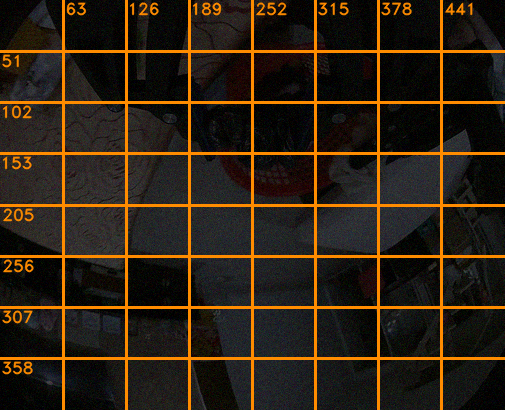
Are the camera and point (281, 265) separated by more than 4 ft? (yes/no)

yes

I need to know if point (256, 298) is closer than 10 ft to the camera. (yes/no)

yes

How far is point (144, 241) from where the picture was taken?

3.4 ft

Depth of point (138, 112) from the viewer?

0.6 ft

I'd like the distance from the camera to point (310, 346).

6.9 ft

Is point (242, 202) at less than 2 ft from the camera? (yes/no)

no

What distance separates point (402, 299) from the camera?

7.2 ft

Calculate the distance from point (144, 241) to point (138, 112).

3.5 ft

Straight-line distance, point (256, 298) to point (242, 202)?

5.5 ft

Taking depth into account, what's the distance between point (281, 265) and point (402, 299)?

7.7 ft

